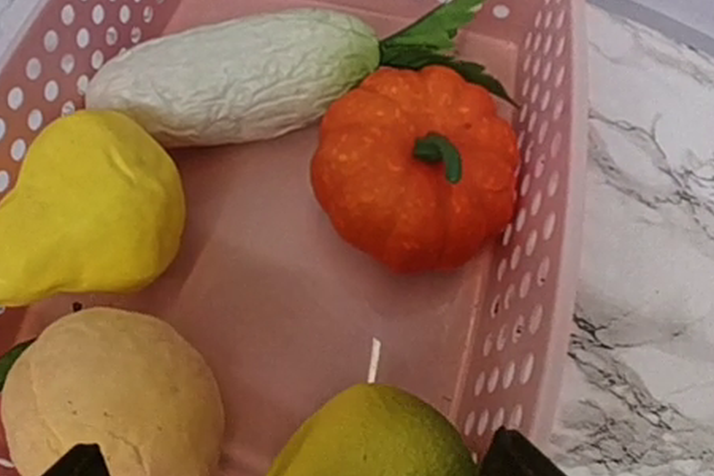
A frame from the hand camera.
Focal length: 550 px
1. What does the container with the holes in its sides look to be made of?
It looks like plastic.
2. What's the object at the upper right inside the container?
a small orange toy pumpkin
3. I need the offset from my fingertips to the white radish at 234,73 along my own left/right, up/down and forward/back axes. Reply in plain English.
0.023m left, 0.035m up and 0.154m forward to get there.
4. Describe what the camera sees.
A pink basket on a white marble-patterned surface holds several fake fruits and vegetables, including an orange pumpkin, a long white vegetable and a yellow pear-shaped fruit.
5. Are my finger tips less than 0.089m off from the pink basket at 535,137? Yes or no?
No
